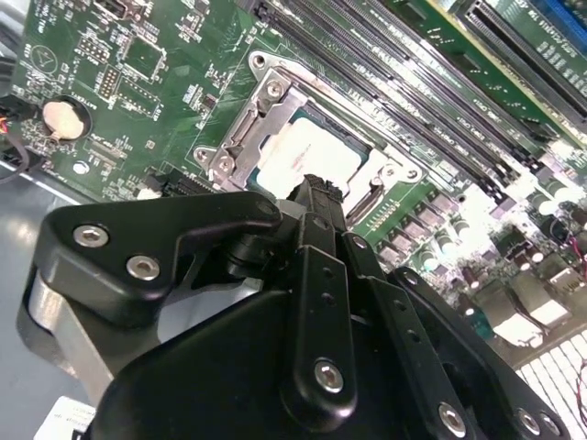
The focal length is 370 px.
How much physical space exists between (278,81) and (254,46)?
0.02 metres

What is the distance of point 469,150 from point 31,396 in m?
0.21

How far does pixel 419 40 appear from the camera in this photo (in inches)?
6.05

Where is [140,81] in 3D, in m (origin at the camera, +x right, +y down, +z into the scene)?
(-0.072, -0.066, 0.173)

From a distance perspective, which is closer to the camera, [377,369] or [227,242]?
[377,369]

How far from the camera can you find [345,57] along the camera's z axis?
160 mm

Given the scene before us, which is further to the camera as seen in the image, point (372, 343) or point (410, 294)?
point (410, 294)

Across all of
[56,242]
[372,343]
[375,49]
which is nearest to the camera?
[56,242]

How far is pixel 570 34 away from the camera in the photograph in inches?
5.83

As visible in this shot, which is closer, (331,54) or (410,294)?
(410,294)

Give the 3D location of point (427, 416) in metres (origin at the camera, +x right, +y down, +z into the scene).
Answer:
(0.024, 0.035, 0.063)

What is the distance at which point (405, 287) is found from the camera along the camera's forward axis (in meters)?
0.11

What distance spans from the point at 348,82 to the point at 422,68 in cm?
3.3

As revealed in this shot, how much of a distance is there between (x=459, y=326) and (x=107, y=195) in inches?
7.48

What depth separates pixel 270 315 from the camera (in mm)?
79

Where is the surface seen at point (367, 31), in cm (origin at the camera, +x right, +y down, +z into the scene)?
(3.2, -7.9, 15.3)

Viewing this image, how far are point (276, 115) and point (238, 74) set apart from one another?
1.01 inches

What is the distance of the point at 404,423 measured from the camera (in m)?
0.07

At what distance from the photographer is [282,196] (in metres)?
0.19

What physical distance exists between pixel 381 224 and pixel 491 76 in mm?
92

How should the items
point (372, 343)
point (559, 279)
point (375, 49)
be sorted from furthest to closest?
point (559, 279) → point (375, 49) → point (372, 343)

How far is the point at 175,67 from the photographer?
0.17 metres

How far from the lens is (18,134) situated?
19.1 cm
